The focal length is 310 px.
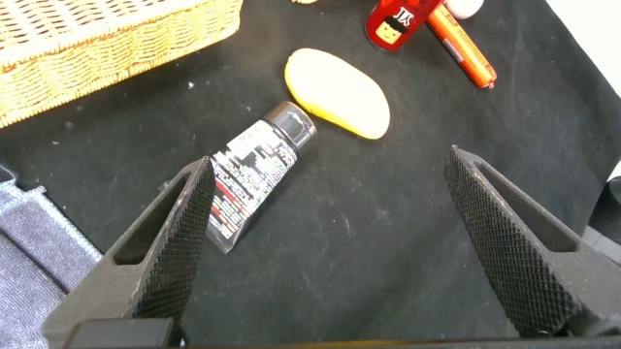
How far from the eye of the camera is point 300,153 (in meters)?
0.275

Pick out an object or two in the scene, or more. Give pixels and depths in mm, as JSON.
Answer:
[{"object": "tube", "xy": [250, 175], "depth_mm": 258}]

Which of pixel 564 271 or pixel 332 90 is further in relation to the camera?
pixel 332 90

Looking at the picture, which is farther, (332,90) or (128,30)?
(332,90)

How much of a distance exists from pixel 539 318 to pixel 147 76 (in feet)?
1.013

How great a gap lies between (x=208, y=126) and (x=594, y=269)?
0.890 ft

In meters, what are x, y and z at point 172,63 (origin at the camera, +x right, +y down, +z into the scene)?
(-0.124, -0.103, 0.291)

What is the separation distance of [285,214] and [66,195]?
0.557 ft

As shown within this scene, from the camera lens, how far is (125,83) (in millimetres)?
269

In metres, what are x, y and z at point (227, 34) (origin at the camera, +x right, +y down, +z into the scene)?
(-0.078, -0.142, 0.317)

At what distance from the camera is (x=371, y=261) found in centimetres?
30.2

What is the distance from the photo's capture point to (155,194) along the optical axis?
9.88 inches

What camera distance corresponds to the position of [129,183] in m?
0.247

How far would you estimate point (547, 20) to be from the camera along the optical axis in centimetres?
58.9

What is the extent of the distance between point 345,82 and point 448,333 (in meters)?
0.267

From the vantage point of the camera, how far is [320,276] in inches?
11.00

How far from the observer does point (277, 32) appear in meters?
0.346

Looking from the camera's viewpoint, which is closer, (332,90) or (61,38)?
(61,38)
